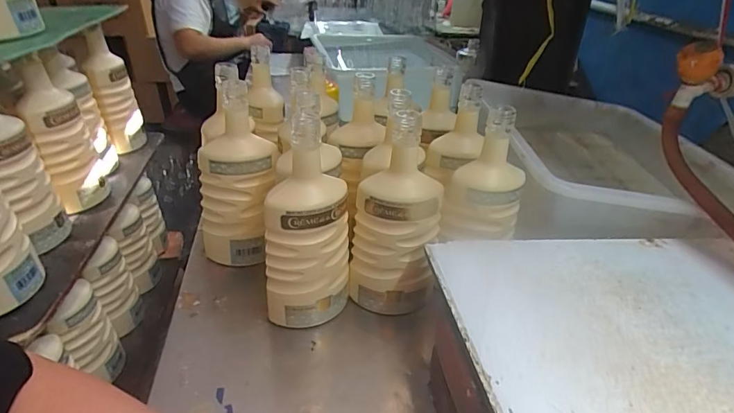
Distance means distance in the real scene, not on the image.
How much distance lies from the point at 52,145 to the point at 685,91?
83.0 cm

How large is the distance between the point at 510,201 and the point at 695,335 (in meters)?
0.228

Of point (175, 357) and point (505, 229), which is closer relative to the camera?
point (175, 357)

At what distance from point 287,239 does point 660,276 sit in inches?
16.22

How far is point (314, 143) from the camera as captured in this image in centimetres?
44.6

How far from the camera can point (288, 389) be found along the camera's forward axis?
467 mm

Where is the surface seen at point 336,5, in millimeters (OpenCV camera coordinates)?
(-98, -651, 1426)

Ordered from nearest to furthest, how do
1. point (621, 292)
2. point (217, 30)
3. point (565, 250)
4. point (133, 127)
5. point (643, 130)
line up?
point (621, 292) < point (565, 250) < point (133, 127) < point (643, 130) < point (217, 30)

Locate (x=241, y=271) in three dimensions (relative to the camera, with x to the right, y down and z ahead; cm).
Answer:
(-17.7, 9.3, 62.4)

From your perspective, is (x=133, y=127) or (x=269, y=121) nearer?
(x=269, y=121)

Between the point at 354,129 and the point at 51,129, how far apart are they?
41.3 centimetres

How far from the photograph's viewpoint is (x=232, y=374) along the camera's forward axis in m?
0.477

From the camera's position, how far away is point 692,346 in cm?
39.7

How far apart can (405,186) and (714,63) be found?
39.1cm

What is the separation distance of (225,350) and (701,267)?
55.7 cm

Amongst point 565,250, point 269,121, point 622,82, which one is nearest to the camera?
point 565,250

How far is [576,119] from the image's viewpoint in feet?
3.118

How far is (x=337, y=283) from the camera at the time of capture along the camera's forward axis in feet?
1.775

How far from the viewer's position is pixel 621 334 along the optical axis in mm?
406

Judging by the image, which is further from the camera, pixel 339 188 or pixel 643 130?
pixel 643 130

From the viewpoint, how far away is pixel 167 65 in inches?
57.55

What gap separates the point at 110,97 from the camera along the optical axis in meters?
0.768

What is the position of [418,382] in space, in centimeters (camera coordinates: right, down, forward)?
(5.7, 19.5, 48.9)
